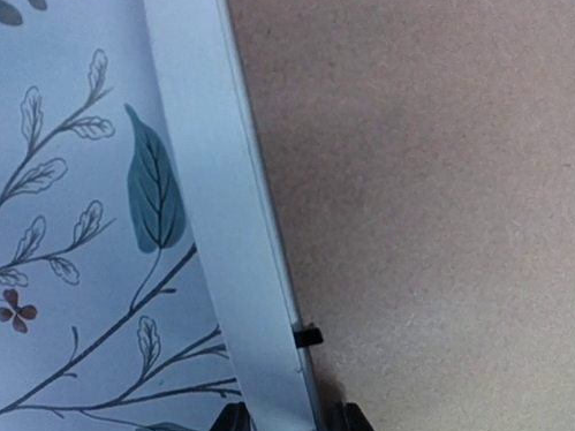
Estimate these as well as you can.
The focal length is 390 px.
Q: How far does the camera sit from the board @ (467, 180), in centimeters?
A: Depth: 9.4cm.
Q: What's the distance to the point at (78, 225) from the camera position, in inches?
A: Roughly 3.4in.
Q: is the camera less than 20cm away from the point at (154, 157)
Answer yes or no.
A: yes
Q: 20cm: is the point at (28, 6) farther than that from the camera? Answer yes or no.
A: no
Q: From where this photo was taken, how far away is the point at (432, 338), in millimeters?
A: Approximately 97mm.
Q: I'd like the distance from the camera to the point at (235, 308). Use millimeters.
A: The camera is 82mm from the point at (235, 308).
